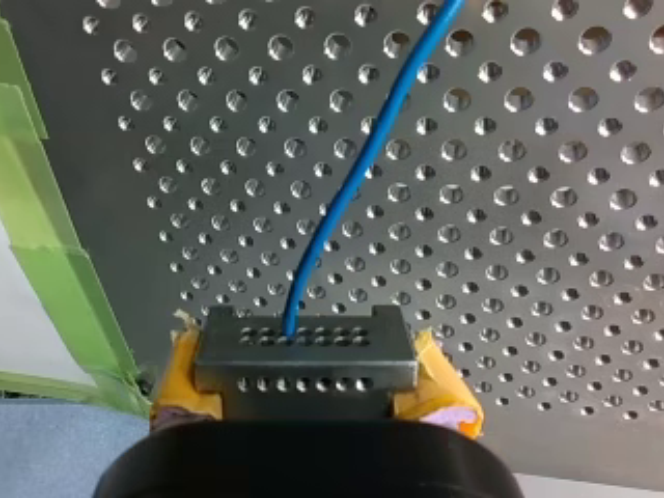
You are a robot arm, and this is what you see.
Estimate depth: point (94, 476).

Roughly 46.5 centimetres.

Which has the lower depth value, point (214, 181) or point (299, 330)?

Point (299, 330) is nearer the lens.

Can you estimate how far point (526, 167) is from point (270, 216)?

Close to 10.6 centimetres.

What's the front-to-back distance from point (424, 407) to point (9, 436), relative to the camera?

Something like 34.1 centimetres.

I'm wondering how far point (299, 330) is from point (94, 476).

roughly 42.2 centimetres

